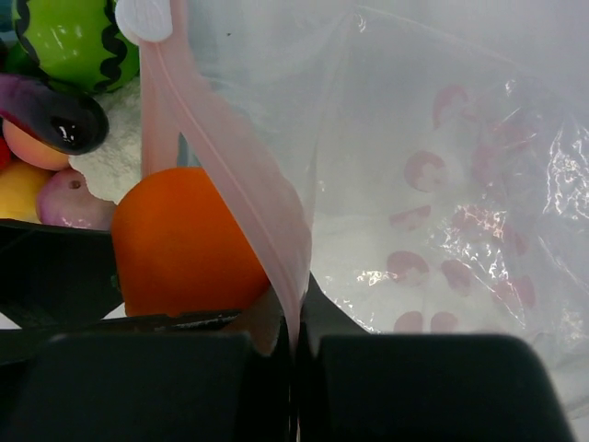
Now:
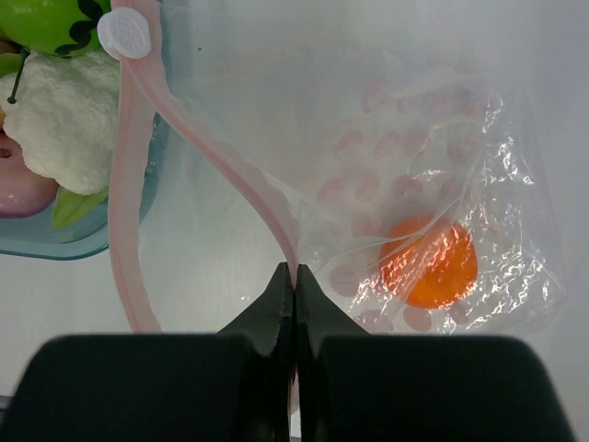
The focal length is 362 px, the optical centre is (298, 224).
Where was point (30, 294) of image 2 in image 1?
hidden
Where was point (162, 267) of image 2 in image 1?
hidden
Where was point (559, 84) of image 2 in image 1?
out of view
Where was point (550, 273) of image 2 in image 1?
out of view
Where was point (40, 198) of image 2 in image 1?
[105, 220]
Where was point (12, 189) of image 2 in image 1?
[83, 214]
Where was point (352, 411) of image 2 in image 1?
on the gripper
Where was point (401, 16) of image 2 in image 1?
out of view
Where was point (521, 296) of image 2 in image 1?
out of view
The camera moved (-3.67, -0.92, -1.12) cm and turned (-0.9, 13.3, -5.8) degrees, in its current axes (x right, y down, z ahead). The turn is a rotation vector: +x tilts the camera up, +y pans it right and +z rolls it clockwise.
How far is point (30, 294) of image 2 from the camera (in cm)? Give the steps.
In image 1: hidden, so can't triangulate
Depth by eye ~ 37.7 cm
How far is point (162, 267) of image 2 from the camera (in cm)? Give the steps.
In image 1: hidden, so can't triangulate
Depth by eye ~ 35.5 cm
